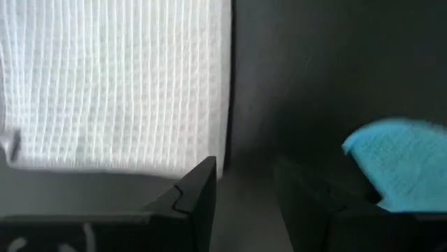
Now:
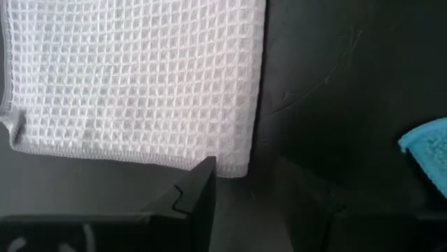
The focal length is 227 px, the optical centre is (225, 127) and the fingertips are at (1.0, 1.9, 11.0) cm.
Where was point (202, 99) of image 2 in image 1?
[182, 113]
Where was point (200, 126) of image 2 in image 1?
[179, 138]
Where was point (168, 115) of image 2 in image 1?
[152, 130]
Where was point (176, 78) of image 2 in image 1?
[157, 96]
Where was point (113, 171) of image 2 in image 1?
[104, 182]
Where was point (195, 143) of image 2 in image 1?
[176, 154]
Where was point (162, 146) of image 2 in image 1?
[148, 157]
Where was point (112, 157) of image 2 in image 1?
[103, 169]
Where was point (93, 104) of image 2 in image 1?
[83, 121]
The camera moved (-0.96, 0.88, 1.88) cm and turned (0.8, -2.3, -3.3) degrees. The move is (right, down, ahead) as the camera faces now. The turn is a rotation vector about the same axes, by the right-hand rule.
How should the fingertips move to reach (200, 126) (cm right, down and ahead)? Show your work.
In image 1: (179, 138)
Lens distortion: small
Corrected for the turn = (179, 138) rotated by (-0.8, 2.3, 3.3) degrees = (188, 139)
Parallax in y = 139 - 126 = 13 px
Pixels from centre = 139 - 127 = 12 px
Depth = (focal length * move down - pixels from centre * move ahead) / parallax = (227 * 0.88 - 12 * 1.88) / 13 = (199.76 - 22.56) / 13 = 177.2 / 13 = 13.6 cm
Right of the camera = (x - centre x) * depth / focal length = (200 - 225) * 13.6 / 227 = -1.5 cm
Down from the camera = (y - centre y) * depth / focal length = (126 - 127) * 13.6 / 227 = -0.1 cm
Offset = (right, down, depth) - fingertips = (-1.5, -0.1, 13.6) - (1.0, 1.9, 11.0) = (-2.5, -2.0, 2.6) cm
If I closed now, would that point be between the fingertips? no
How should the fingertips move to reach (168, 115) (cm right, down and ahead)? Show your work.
In image 1: (152, 130)
Lens distortion: small
Corrected for the turn = (152, 130) rotated by (-0.8, 2.3, 3.3) degrees = (162, 129)
Parallax in y = 129 - 115 = 14 px
Pixels from centre = 129 - 127 = 2 px
Depth = (focal length * move down - pixels from centre * move ahead) / parallax = (227 * 0.88 - 2 * 1.88) / 14 = (199.76 - 3.76) / 14 = 196 / 14 = 14.0 cm
Right of the camera = (x - centre x) * depth / focal length = (168 - 225) * 14.0 / 227 = -3.5 cm
Down from the camera = (y - centre y) * depth / focal length = (115 - 127) * 14.0 / 227 = -0.7 cm
Offset = (right, down, depth) - fingertips = (-3.5, -0.7, 14.0) - (1.0, 1.9, 11.0) = (-4.5, -2.6, 3.0) cm
If I closed now, would that point be between the fingertips? no
